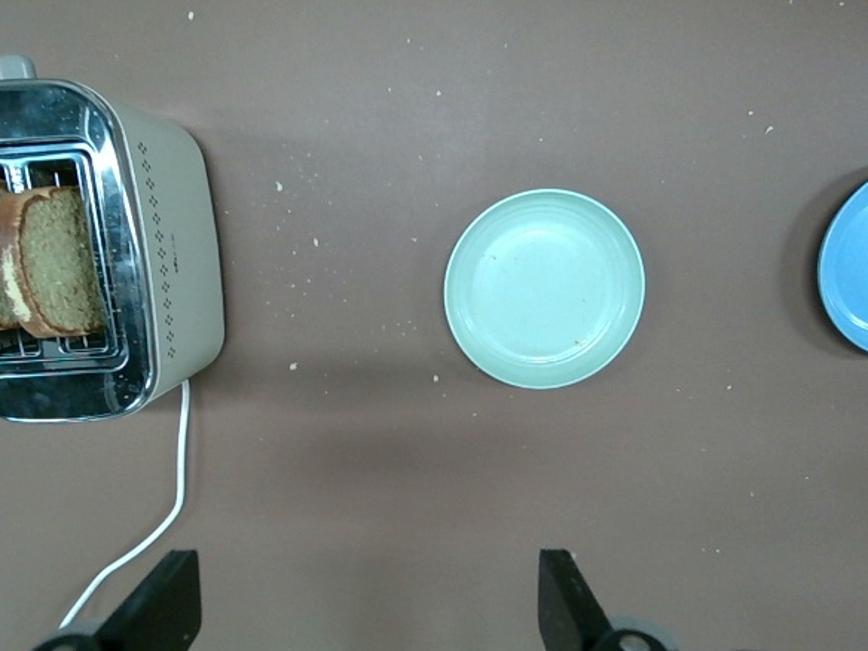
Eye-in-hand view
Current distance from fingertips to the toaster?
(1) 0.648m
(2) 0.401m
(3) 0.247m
(2)
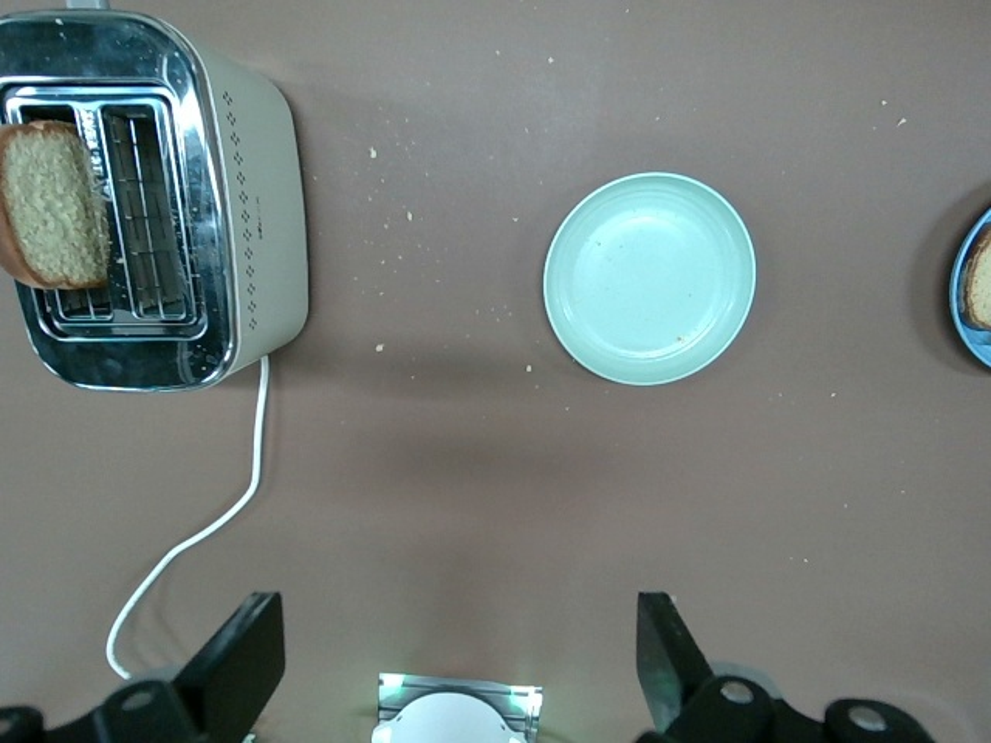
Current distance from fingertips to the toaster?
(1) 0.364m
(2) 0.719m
(1)
